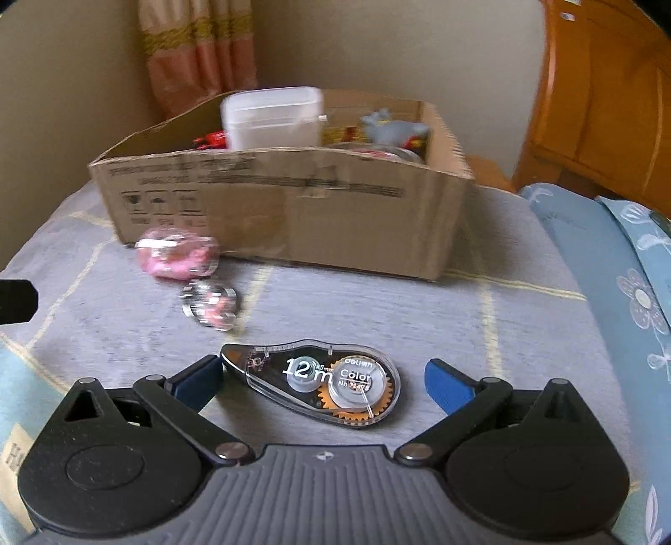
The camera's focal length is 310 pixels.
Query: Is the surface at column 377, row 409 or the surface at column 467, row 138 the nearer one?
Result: Of the surface at column 377, row 409 and the surface at column 467, row 138, nearest the camera position is the surface at column 377, row 409.
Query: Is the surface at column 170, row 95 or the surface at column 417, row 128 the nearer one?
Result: Of the surface at column 170, row 95 and the surface at column 417, row 128, nearest the camera position is the surface at column 417, row 128.
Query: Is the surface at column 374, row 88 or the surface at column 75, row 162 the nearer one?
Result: Of the surface at column 374, row 88 and the surface at column 75, row 162, nearest the camera position is the surface at column 75, row 162.
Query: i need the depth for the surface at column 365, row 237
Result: Measured from the camera, the surface at column 365, row 237 is 17.8 cm away.
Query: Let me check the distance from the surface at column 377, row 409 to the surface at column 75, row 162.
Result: The direct distance between the surface at column 377, row 409 and the surface at column 75, row 162 works out to 67.7 cm.
